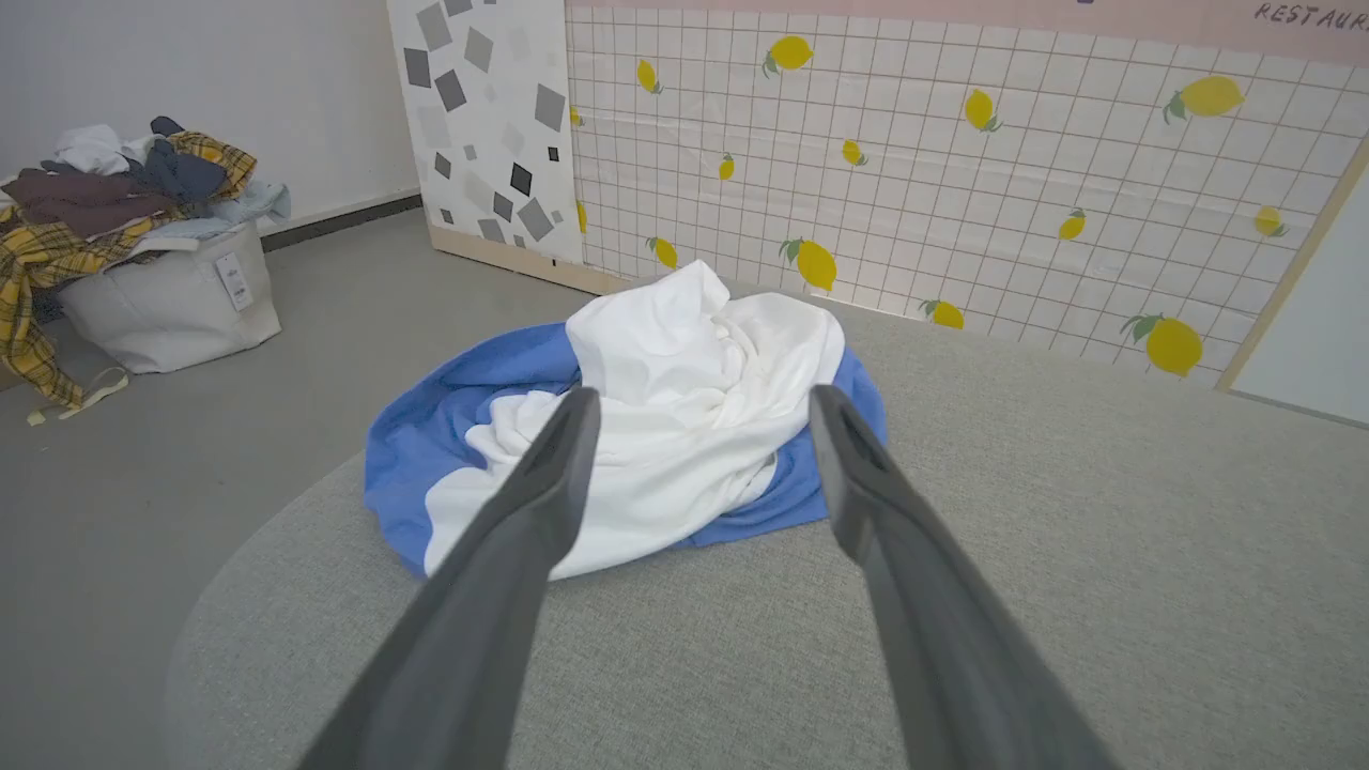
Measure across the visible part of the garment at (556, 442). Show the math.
True size ≈ 30.1 cm
Opposite edges: (364, 492), (860, 364)
Apparent size = √((860 - 364)² + (492 - 364)²) = 512 px
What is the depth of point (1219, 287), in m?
0.732
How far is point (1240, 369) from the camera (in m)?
0.749
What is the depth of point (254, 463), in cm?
81.7
